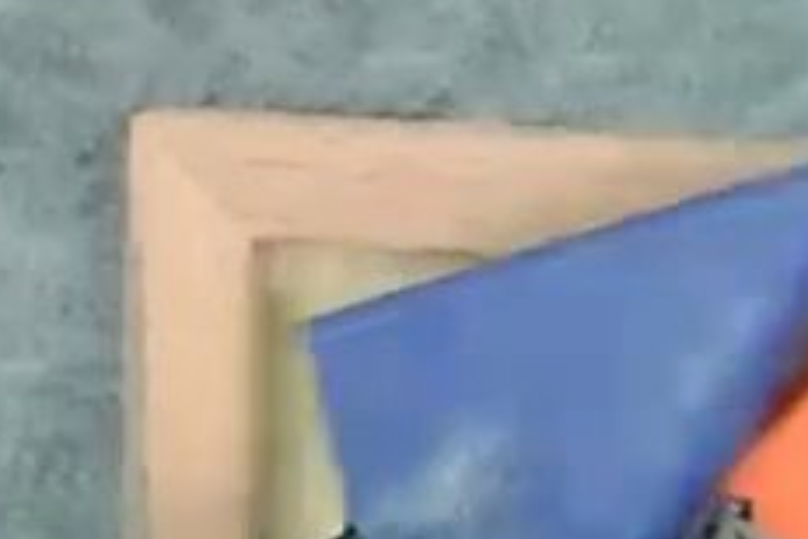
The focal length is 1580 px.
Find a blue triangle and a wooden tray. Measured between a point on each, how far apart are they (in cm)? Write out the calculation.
Blue triangle: pixel (543, 407), depth ≈ 12.1 cm
Wooden tray: pixel (183, 358), depth ≈ 12.9 cm
Offset across the image ≈ 2.9 cm
Depth offset = 12.9 − 12.1 = 0.8 cm
Distance = √(offset across the image² + depth offset²) = √(2.9² + 0.8²) = 3.0 cm
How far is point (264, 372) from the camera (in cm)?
13.1
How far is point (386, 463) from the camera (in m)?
0.128
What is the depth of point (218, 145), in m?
0.125
